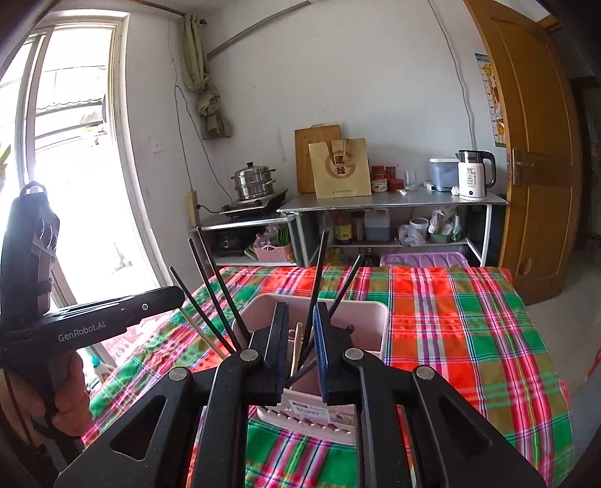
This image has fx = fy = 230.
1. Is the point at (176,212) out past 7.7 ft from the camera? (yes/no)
no
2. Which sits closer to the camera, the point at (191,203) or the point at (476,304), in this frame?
point at (476,304)
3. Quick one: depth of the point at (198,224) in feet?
4.7
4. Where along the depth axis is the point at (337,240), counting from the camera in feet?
4.9
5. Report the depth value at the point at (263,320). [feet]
0.8
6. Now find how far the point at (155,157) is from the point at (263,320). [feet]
4.4
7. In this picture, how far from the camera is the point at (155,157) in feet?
3.6
